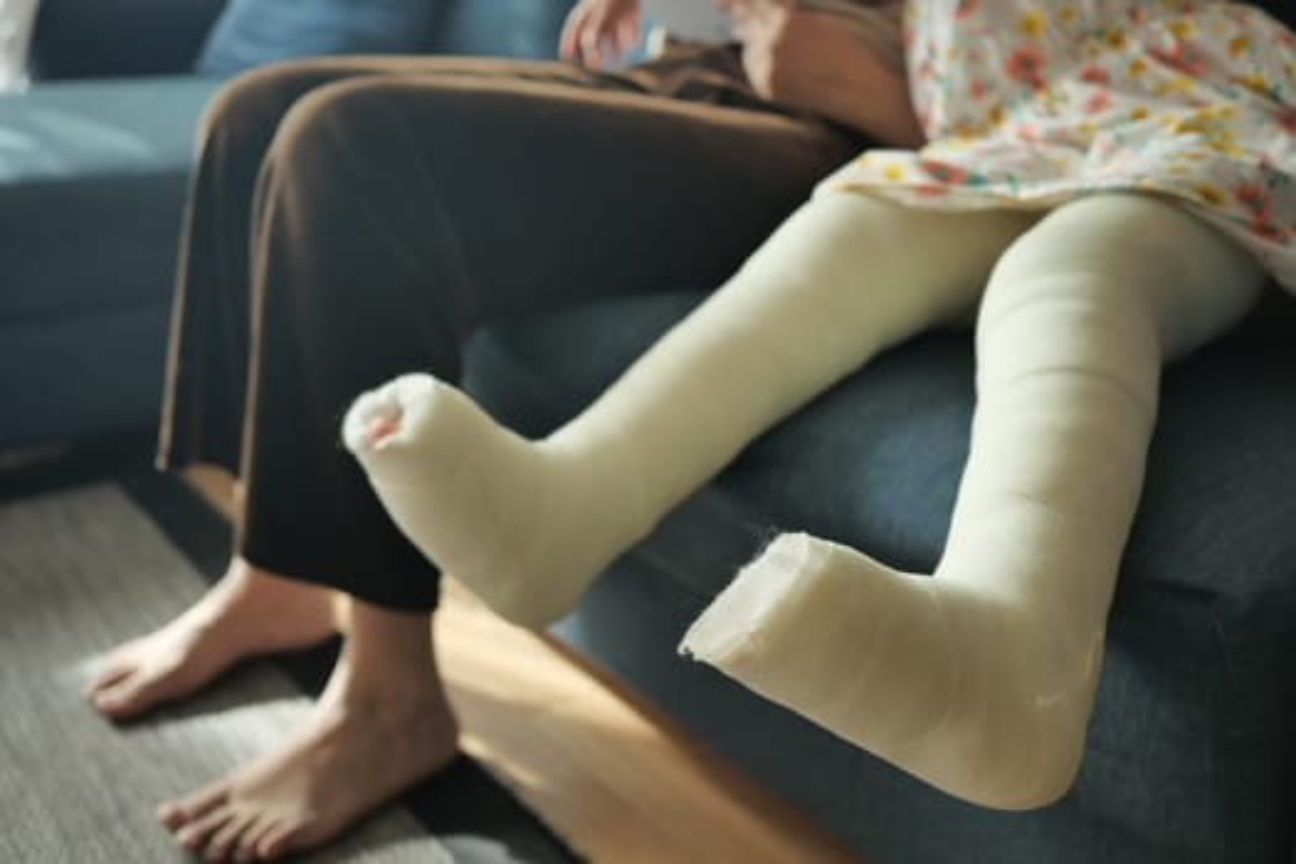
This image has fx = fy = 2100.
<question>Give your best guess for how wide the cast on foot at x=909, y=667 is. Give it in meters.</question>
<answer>0.10 meters</answer>
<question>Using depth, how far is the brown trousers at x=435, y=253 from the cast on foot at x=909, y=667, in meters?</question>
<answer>0.60 meters</answer>
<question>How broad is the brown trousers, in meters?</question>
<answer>0.42 meters</answer>
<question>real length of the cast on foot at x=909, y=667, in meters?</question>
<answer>0.21 meters</answer>
